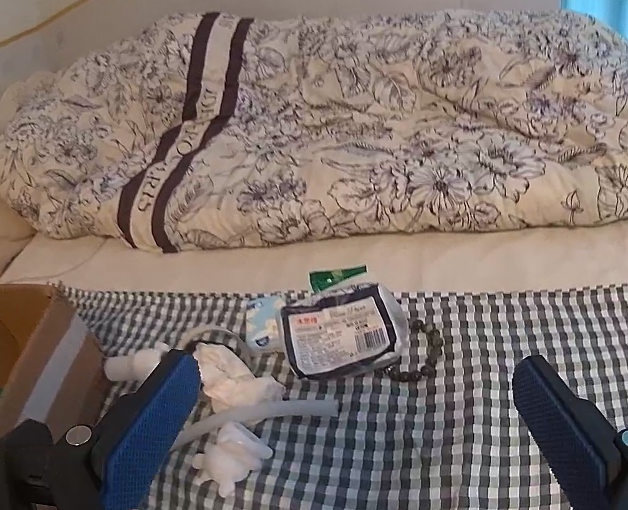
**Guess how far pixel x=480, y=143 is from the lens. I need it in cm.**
52.9 centimetres

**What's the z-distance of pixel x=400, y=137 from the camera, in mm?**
601 millimetres

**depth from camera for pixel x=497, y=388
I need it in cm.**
32.6 centimetres

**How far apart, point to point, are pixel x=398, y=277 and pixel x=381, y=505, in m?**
0.285 metres

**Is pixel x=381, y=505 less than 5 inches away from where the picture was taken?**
no

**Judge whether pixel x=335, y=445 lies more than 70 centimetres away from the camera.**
no

